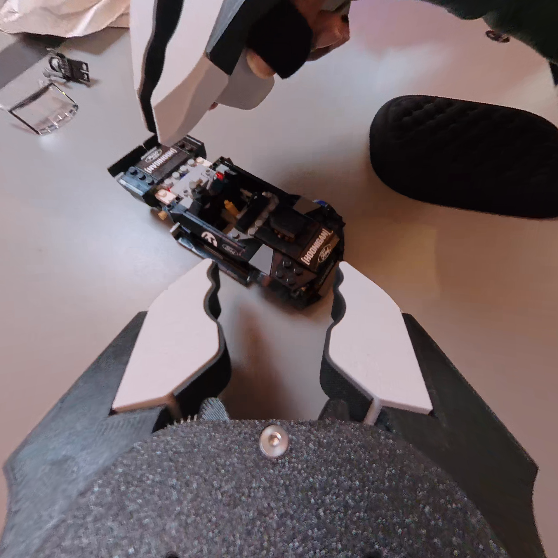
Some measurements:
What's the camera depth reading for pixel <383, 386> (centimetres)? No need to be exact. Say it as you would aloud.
Six centimetres

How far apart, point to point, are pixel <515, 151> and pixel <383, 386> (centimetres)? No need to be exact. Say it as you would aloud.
Twenty-seven centimetres

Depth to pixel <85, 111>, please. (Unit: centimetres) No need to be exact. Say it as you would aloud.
Twenty-three centimetres

